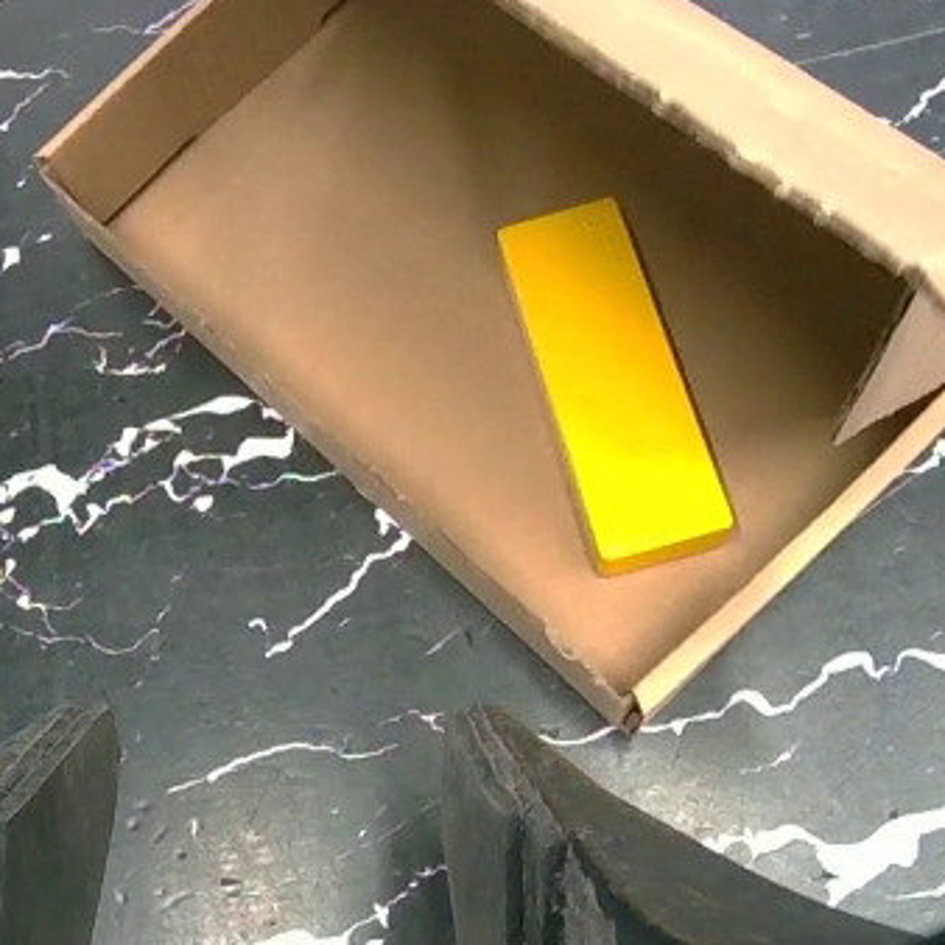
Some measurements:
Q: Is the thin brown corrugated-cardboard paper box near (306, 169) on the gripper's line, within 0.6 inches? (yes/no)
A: no
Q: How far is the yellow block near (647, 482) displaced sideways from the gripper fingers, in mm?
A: I'd say 78 millimeters right.
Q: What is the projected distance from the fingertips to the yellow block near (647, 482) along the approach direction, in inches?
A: The yellow block near (647, 482) is 3.5 inches ahead.
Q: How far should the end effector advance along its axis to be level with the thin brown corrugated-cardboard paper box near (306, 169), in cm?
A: 19.7 centimeters forward.
